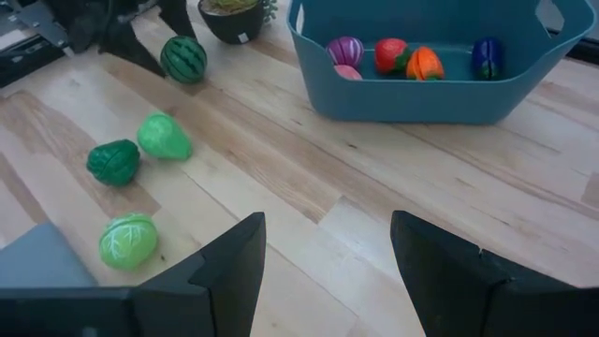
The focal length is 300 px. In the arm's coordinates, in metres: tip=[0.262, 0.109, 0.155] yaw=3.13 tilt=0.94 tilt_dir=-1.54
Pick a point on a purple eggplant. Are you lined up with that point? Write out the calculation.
Purple eggplant: pixel (488, 51)
Where the gripper would land, going straight down: (326, 306)
Gap right in the image ≈ 0.220 m
Gap up in the image ≈ 0.296 m
Image right, in the arm's axes = (cos(yaw), sin(yaw)) = (cos(3.13), sin(3.13)) = (-1.000, 0.012)
Image up, in the arm's axes = (-sin(yaw), cos(yaw)) = (-0.012, -1.000)
Move = gap right × image right + gap up × image up = 0.220 × (-1.000, 0.012) + 0.296 × (-0.012, -1.000) = (-0.224, -0.293) m
Target = tip + move = (0.262, 0.109) + (-0.224, -0.293) = (0.038, -0.184) m
Distance to move = √((-0.224)² + (-0.293)²) = 0.369 m
Lined up (within 0.02 m)? 0.369 ≥ 0.02, so no
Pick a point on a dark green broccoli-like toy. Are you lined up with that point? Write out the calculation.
Dark green broccoli-like toy: pixel (113, 158)
Where the gripper would land, going straight down: (326, 306)
Gap right in the image ≈ -0.224 m
Gap up in the image ≈ 0.145 m
Image right, in the arm's axes = (cos(yaw), sin(yaw)) = (cos(3.13), sin(3.13)) = (-1.000, 0.012)
Image up, in the arm's axes = (-sin(yaw), cos(yaw)) = (-0.012, -1.000)
Move = gap right × image right + gap up × image up = -0.224 × (-1.000, 0.012) + 0.145 × (-0.012, -1.000) = (0.222, -0.148) m
Target = tip + move = (0.262, 0.109) + (0.222, -0.148) = (0.484, -0.039) m
Distance to move = √(0.222² + (-0.148)²) = 0.267 m
Lined up (within 0.02 m)? 0.267 ≥ 0.02, so no
